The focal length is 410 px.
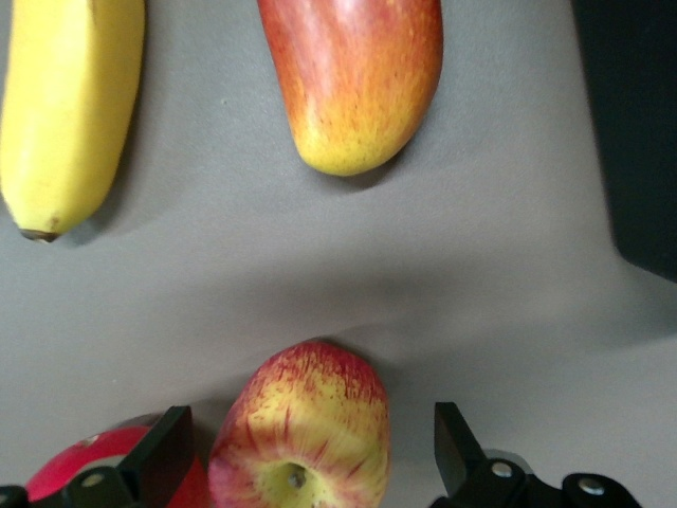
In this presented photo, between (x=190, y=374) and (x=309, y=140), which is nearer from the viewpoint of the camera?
(x=309, y=140)

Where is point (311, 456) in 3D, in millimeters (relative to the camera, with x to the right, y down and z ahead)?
(-10, 65, 135)

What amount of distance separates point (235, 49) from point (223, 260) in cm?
9.2

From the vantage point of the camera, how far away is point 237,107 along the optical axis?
178 mm

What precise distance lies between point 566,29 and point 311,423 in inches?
7.35

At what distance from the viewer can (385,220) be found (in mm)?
184

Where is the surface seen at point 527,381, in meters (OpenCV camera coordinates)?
(0.089, 0.059, 0.195)

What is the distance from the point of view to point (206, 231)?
0.188 metres

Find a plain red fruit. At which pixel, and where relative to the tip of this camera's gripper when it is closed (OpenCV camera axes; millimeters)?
[66, 466], offset (-100, 21, -2)

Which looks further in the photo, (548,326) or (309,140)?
(548,326)

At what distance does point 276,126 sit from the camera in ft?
0.588

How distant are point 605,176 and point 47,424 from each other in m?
0.294

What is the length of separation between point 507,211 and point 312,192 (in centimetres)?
8.7

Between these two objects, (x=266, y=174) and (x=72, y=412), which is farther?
(x=72, y=412)

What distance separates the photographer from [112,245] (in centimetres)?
19.0

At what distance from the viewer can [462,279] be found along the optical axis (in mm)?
188

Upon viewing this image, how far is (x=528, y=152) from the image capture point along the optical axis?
17.8 cm

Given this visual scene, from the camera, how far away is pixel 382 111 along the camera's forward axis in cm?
13.3
